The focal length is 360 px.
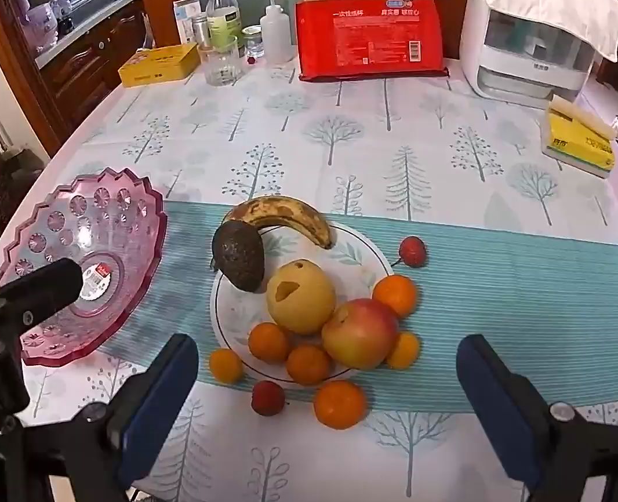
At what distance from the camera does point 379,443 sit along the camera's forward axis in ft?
0.954

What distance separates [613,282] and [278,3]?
2.828 ft

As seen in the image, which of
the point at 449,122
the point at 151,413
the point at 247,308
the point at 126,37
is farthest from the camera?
the point at 126,37

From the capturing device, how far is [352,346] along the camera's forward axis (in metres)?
0.295

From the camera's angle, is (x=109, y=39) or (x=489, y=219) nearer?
(x=489, y=219)

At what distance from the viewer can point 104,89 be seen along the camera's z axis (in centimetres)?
144.7

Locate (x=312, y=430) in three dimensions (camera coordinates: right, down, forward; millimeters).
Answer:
(2, 169, 303)

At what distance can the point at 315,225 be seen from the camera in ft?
1.329

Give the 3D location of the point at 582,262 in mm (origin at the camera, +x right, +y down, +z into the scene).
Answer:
(365, 19, 372)

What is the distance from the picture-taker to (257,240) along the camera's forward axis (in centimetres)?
37.8

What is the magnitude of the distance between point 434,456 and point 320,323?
0.562 feet

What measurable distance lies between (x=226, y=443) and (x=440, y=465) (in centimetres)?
20.3

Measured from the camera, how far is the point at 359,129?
53.8 centimetres

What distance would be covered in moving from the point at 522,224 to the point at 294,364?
0.346 metres

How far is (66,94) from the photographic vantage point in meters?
1.210

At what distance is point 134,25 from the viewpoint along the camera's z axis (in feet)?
4.966

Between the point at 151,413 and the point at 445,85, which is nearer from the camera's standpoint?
the point at 151,413

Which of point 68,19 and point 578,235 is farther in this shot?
point 68,19

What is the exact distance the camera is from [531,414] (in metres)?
0.070

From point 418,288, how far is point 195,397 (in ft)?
0.867

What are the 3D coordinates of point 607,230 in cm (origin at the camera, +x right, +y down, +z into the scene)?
(44.9, -2.7, 39.5)

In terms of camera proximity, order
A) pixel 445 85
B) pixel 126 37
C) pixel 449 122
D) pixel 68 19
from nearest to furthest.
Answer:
pixel 449 122 < pixel 445 85 < pixel 68 19 < pixel 126 37

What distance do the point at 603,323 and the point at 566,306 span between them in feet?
0.203
